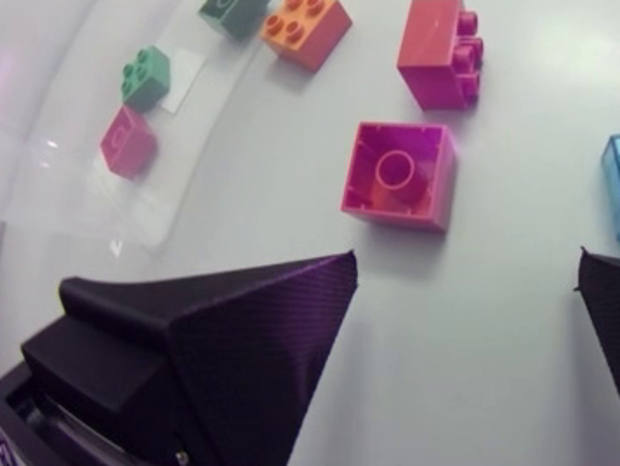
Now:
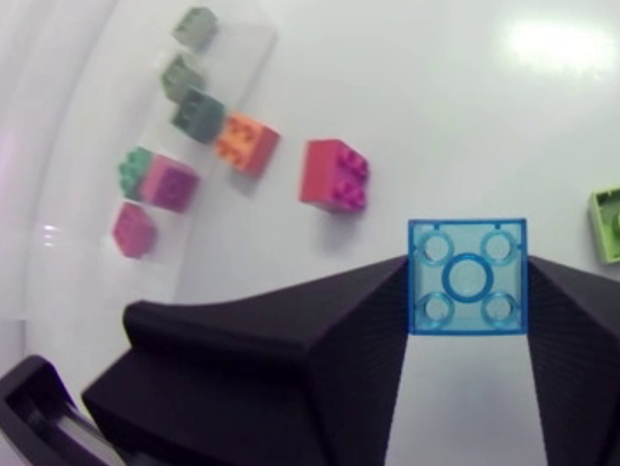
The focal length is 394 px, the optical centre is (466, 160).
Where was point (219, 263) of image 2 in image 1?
[240, 181]
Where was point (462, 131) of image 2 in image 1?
[601, 24]
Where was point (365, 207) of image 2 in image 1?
[478, 104]
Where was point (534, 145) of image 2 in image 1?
out of view
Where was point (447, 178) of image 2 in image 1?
[588, 71]
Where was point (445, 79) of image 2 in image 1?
out of view
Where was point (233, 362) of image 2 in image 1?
on the gripper
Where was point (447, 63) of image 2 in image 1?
out of view
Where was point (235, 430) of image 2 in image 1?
on the gripper
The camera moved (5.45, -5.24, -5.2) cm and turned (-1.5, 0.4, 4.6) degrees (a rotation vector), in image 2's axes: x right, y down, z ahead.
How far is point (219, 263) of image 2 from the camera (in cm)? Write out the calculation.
In image 1: (240, 181)
Lens distortion: too large to triangulate
Depth: about 21.3 cm
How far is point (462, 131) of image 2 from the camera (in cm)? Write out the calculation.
In image 1: (601, 24)
Lens distortion: too large to triangulate
Depth: about 20.8 cm
